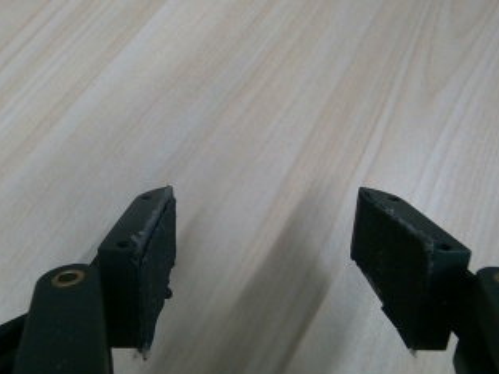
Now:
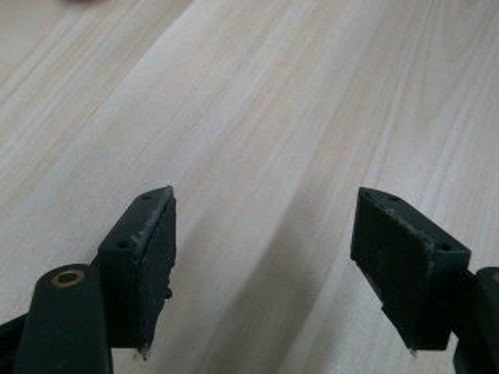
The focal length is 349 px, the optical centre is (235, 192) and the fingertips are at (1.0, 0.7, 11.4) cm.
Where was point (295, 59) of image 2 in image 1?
[299, 31]
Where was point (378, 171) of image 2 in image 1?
[379, 142]
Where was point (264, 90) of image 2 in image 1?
[268, 57]
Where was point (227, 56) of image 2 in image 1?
[230, 27]
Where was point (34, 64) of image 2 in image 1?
[38, 26]
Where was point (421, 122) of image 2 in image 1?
[425, 96]
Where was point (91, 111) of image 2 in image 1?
[93, 75]
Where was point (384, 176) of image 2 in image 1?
[386, 147]
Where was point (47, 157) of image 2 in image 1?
[48, 118]
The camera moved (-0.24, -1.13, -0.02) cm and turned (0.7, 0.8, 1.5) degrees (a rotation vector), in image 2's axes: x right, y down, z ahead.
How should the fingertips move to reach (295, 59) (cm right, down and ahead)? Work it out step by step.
Match in image 1: (299, 31)
Lens distortion: small
With the camera's turn undone = (299, 31) rotated by (-0.7, -0.8, -1.5) degrees = (289, 35)
Parallax in y = 35 - 59 = -24 px
Pixels from centre = 35 - 192 = -157 px
Depth = (focal length · move down - pixels from centre · move ahead) / parallax = (349 · (-1.13) - (-157) · (-0.02)) / (-24) = (-394.37 - 3.14) / (-24) = -397.51 / (-24) = 16.6 cm
Right of the camera = (x - centre x) · depth / focal length = (295 - 235) · 16.6 / 349 = 2.9 cm
Down from the camera = (y - centre y) · depth / focal length = (59 - 192) · 16.6 / 349 = -6.3 cm
From the fingertips = (right, down, depth) - fingertips = (2.9, -6.3, 16.6) - (1.0, 0.7, 11.4) = (1.9, -7.0, 5.2) cm
Is that point where the fingertips would close? no
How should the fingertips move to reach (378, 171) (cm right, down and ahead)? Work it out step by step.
Match in image 1: (379, 142)
Lens distortion: small
With the camera's turn undone = (379, 142) rotated by (-0.7, -0.8, -1.5) degrees = (372, 143)
Parallax in y = 143 - 171 = -28 px
Pixels from centre = 143 - 192 = -49 px
Depth = (focal length · move down - pixels from centre · move ahead) / parallax = (349 · (-1.13) - (-49) · (-0.02)) / (-28) = (-394.37 - 0.98) / (-28) = -395.35 / (-28) = 14.1 cm
Right of the camera = (x - centre x) · depth / focal length = (378 - 235) · 14.1 / 349 = 5.8 cm
Down from the camera = (y - centre y) · depth / focal length = (171 - 192) · 14.1 / 349 = -0.8 cm
From the fingertips = (right, down, depth) - fingertips = (5.8, -0.8, 14.1) - (1.0, 0.7, 11.4) = (4.8, -1.5, 2.7) cm
Is that point where the fingertips would close? no
